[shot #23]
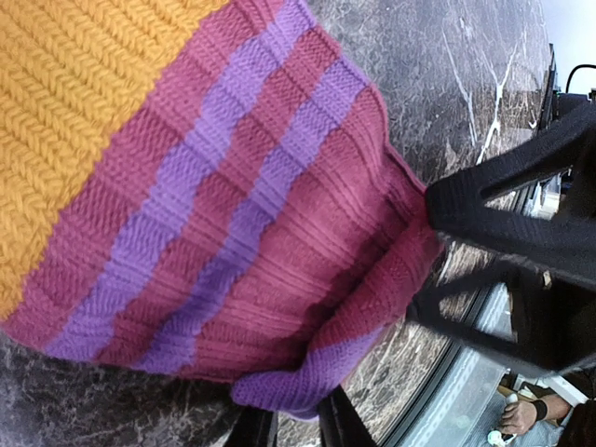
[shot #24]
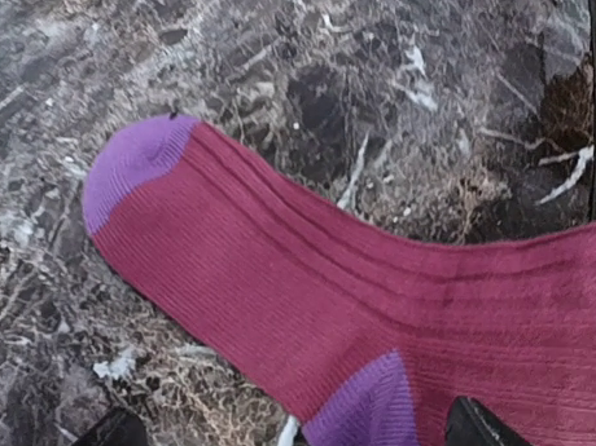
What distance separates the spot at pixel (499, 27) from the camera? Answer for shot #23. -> About 17.8 centimeters
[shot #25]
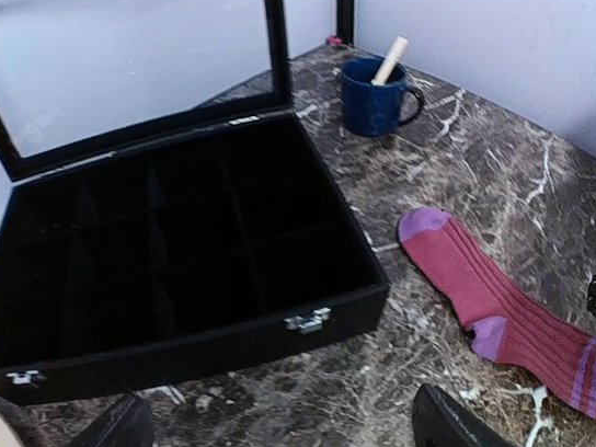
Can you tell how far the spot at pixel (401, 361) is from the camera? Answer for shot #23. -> About 15.4 centimeters
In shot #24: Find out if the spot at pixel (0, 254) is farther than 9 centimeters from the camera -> Yes
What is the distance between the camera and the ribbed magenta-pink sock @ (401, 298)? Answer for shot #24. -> About 16.0 centimeters
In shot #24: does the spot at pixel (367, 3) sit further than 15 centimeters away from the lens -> Yes
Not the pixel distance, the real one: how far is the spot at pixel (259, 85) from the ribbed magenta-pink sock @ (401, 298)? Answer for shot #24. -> About 12.4 centimeters
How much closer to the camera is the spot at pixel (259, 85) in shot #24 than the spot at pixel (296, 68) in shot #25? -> 43.4 centimeters
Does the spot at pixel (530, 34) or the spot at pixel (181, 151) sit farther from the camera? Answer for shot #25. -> The spot at pixel (530, 34)
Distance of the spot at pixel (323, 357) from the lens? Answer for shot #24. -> About 15.5 centimeters
